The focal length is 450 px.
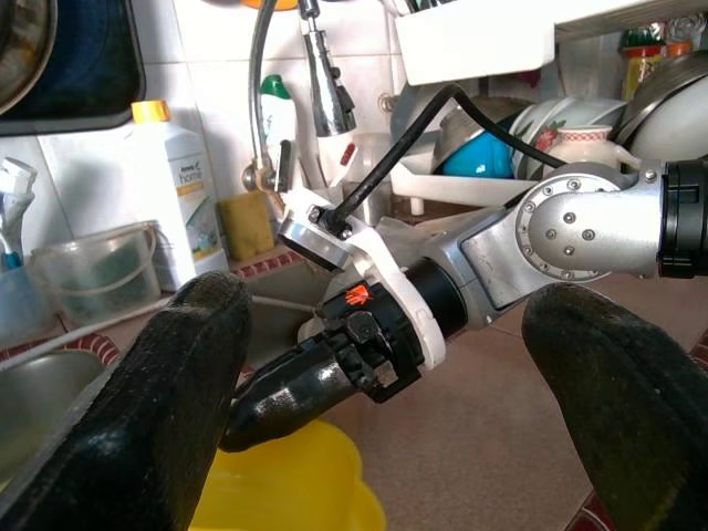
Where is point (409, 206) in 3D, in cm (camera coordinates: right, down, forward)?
(9.5, -9.9, 78.2)

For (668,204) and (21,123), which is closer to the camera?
(668,204)

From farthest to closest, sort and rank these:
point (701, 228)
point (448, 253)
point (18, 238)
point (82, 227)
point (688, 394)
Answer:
1. point (82, 227)
2. point (18, 238)
3. point (448, 253)
4. point (701, 228)
5. point (688, 394)

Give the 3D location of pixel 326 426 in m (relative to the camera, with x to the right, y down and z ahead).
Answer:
(-0.014, 0.080, 0.218)

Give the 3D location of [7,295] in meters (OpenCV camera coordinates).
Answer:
(-0.360, 0.035, 0.459)

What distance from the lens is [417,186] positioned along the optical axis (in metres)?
0.72

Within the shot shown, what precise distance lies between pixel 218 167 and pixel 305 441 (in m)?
0.52

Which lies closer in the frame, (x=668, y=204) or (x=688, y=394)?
(x=688, y=394)

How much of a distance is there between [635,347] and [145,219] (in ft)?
1.83

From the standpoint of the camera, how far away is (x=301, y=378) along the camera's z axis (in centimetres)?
21.4

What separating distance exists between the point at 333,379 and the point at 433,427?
0.337ft

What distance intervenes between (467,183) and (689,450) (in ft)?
2.03

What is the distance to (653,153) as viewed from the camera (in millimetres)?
558

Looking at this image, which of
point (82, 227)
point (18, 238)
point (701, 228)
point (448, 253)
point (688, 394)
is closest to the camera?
point (688, 394)

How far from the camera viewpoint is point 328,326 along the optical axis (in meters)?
0.23

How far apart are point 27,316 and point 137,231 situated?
0.14 meters

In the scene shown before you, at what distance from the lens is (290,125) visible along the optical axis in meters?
0.64

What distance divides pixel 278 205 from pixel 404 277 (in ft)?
1.53

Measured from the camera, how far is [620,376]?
6.9 cm

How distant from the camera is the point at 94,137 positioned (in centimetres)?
54.0

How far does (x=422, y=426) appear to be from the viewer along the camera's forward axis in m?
0.28

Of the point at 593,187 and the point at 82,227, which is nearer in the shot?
the point at 593,187

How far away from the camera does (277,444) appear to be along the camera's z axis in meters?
0.21
